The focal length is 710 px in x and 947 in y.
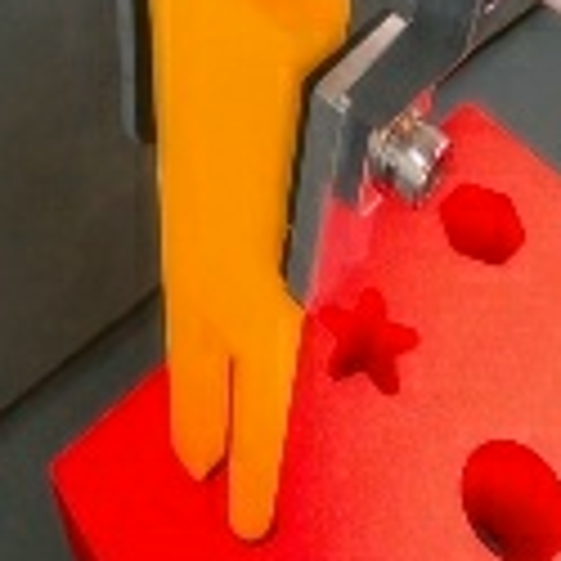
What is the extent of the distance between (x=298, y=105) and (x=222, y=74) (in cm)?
1.6

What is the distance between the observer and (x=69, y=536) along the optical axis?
10.06 inches

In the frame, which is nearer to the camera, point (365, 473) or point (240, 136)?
point (240, 136)

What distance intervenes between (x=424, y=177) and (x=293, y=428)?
151mm

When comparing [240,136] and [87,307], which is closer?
[240,136]

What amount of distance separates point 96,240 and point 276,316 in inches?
7.03

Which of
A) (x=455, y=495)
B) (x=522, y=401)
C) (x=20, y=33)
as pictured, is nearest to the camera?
(x=455, y=495)

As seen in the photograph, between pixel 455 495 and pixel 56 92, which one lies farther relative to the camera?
pixel 56 92

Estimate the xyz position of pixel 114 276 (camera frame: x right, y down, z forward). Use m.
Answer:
(-0.076, -0.002, 0.315)

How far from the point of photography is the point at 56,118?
11.71 inches

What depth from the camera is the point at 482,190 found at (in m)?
0.317

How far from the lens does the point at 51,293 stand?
0.982ft

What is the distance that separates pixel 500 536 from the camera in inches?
10.94

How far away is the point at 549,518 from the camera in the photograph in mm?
254

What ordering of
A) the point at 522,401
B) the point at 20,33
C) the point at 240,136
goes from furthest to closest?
1. the point at 20,33
2. the point at 522,401
3. the point at 240,136

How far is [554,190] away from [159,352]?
0.180m

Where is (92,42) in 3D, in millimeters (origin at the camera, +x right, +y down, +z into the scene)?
(-83, -79, 305)

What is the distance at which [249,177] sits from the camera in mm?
132

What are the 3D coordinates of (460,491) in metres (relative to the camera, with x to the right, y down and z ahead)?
(0.060, 0.054, 0.244)

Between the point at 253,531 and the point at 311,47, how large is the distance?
0.142 meters

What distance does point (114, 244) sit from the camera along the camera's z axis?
314 millimetres

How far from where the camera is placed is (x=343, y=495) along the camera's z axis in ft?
0.782
